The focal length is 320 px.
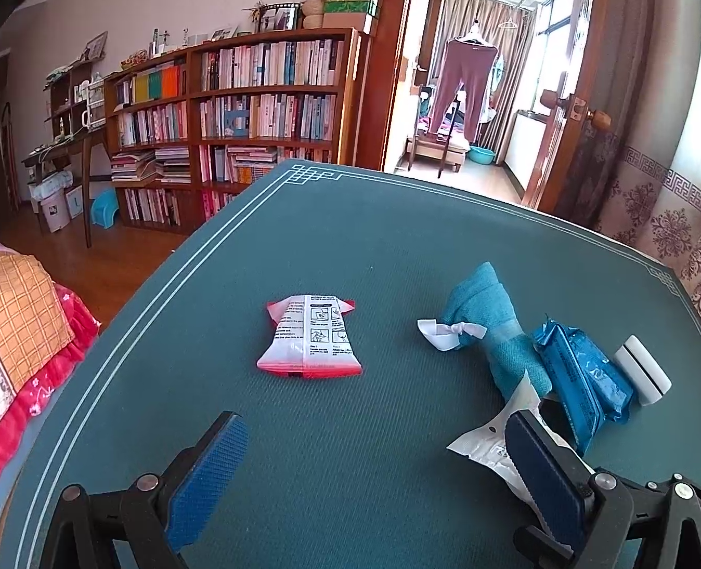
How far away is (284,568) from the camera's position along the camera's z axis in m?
0.111

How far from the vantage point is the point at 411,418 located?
0.608 ft

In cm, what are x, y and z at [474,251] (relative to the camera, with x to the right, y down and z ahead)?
(13.7, -3.9, 33.8)

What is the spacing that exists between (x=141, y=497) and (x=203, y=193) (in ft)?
5.806

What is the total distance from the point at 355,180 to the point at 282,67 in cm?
107.9

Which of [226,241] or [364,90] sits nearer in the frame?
[226,241]

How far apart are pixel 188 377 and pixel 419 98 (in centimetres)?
310.1

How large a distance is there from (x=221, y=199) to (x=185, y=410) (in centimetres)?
158.9

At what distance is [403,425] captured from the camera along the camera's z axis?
18.1cm

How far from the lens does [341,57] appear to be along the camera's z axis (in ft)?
3.347

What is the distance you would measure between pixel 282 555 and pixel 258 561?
1.3 cm

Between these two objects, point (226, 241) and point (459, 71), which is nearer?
point (226, 241)

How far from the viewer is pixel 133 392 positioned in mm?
181

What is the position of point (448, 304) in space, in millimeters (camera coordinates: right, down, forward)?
(71, 14, 226)

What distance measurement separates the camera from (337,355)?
197 mm

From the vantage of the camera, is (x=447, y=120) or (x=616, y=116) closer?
(x=616, y=116)

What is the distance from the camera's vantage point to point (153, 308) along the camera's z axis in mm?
242

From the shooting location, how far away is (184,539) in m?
0.053

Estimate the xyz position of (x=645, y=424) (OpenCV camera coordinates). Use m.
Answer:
(0.257, 0.115, 0.169)

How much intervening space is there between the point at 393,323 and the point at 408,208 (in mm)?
203

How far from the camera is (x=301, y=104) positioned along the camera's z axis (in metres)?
1.213

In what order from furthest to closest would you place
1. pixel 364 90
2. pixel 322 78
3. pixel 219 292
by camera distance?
1. pixel 364 90
2. pixel 322 78
3. pixel 219 292

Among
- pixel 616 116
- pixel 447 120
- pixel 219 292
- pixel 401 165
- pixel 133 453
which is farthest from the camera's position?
pixel 401 165
